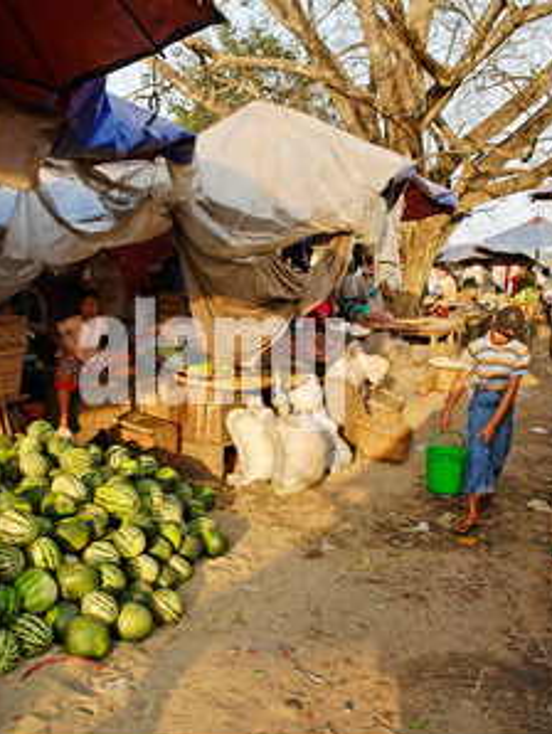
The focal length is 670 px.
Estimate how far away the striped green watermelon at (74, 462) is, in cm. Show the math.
Edge pixels: (58, 461), (94, 461)
Real size ≈ 28.5 cm
Size in pixels = 94 - 58 = 36 px
Distance = focal length × real size / size in pixels = 670 × 28.5 / 36 = 530.4 cm
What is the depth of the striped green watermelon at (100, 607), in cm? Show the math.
Edge pixels: (81, 598), (119, 613)
Real size ≈ 24.2 cm
Size in pixels = √((119 - 81)² + (613 - 598)²) = 41 px
Distance = focal length × real size / size in pixels = 670 × 24.2 / 41 = 395.5 cm
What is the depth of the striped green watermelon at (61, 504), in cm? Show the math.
Edge pixels: (40, 506), (78, 506)
Real size ≈ 26.0 cm
Size in pixels = 78 - 40 = 38 px
Distance = focal length × real size / size in pixels = 670 × 26.0 / 38 = 458.4 cm
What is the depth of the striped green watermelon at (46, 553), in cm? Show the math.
Edge pixels: (26, 553), (61, 553)
Real size ≈ 21.3 cm
Size in pixels = 61 - 26 = 35 px
Distance = focal length × real size / size in pixels = 670 × 21.3 / 35 = 407.7 cm
